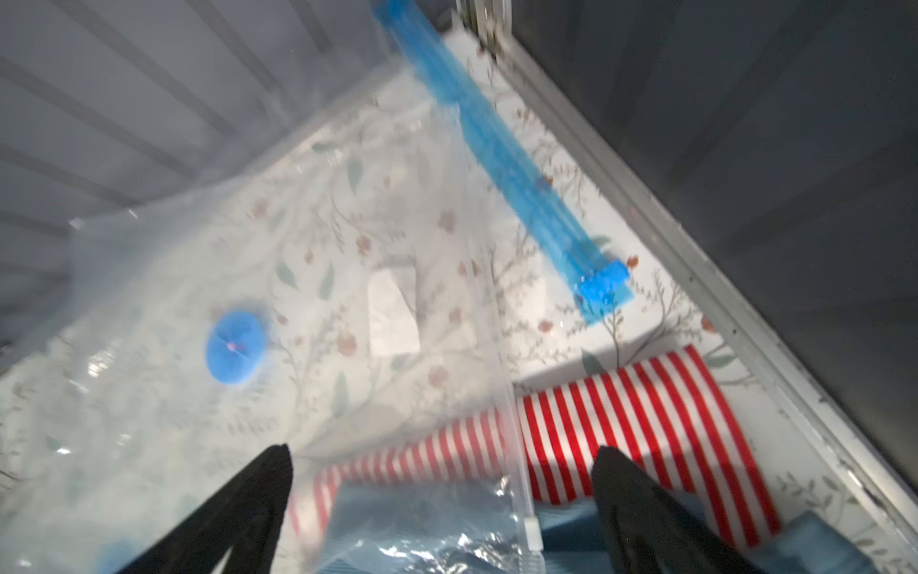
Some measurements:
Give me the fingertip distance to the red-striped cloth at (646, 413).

0.139 meters

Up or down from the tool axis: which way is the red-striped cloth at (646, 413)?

down

